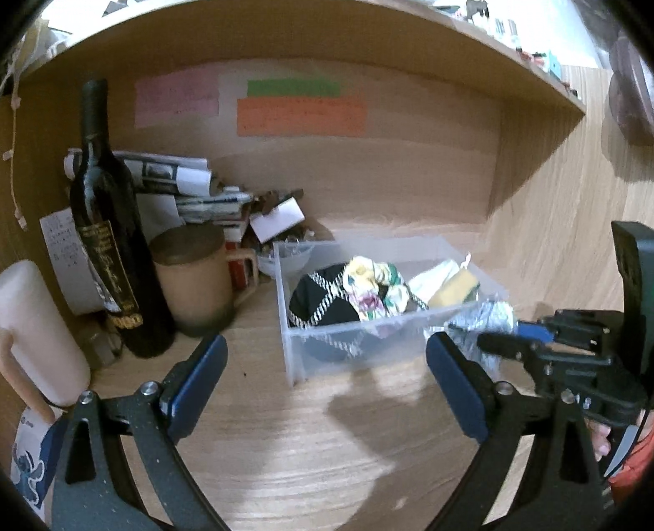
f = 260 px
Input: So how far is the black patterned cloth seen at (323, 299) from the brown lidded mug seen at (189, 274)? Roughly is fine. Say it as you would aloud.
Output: fourteen centimetres
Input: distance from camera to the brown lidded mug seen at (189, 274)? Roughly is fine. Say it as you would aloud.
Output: twenty-three centimetres
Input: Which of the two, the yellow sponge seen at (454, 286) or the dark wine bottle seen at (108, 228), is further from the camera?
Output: the yellow sponge
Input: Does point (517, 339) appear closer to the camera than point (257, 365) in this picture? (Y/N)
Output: Y
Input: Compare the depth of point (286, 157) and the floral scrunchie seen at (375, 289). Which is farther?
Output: point (286, 157)
